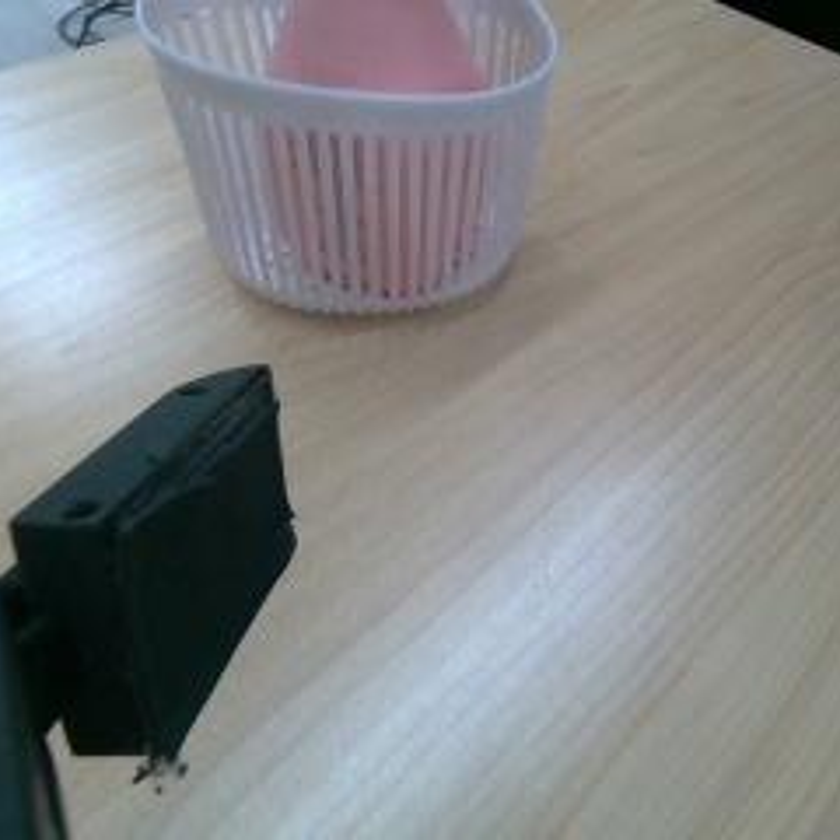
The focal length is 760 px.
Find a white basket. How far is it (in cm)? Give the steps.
Position in the image: (362, 187)
Opposite edges: (187, 157), (533, 157)
Size in the image = 533 - 187 = 346 px
Actual size ≈ 11.7 cm
Depth = focal length * actual size / size in the image = 760 * 11.7 / 346 = 25.7 cm
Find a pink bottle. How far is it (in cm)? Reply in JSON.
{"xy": [355, 43], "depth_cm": 23.2}
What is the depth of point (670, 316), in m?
0.313
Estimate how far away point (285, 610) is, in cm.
21.6
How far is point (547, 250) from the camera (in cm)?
33.3
